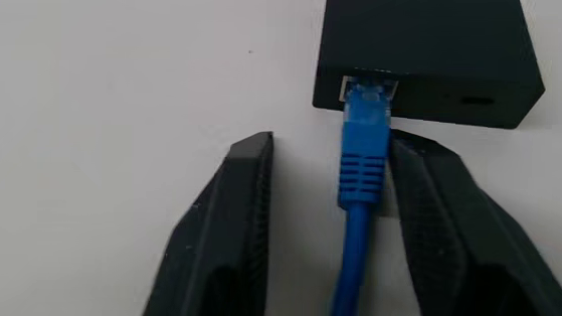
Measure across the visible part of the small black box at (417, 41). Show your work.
Real size ≈ 5.4 cm
Edges: (323, 32), (534, 54)
Apparent size = √((534 - 323)² + (54 - 32)²) = 212 px
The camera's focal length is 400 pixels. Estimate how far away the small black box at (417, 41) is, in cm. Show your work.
Depth = focal length × real size / apparent size = 400 × 5.4 / 212 = 10.2 cm
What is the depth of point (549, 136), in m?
0.111
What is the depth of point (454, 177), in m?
0.069
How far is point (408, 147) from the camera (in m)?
0.080
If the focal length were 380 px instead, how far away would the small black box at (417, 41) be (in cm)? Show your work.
Depth = focal length × real size / apparent size = 380 × 5.4 / 212 = 9.7 cm
